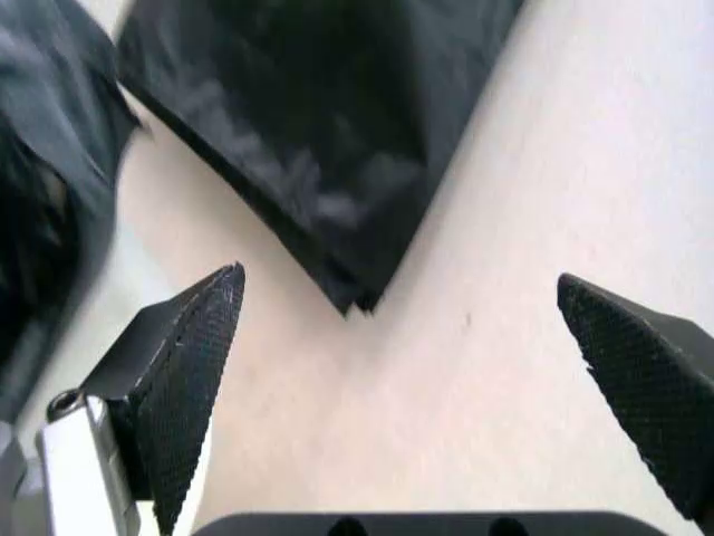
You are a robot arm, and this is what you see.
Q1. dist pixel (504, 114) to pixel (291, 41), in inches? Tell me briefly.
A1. Somewhere around 7 inches.

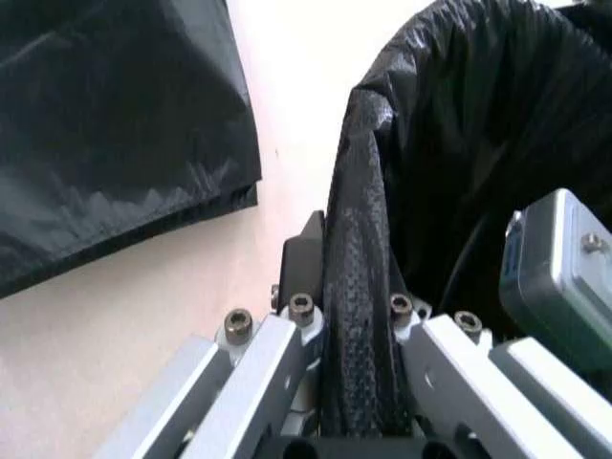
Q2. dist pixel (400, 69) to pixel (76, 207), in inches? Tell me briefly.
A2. Somewhere around 12 inches.

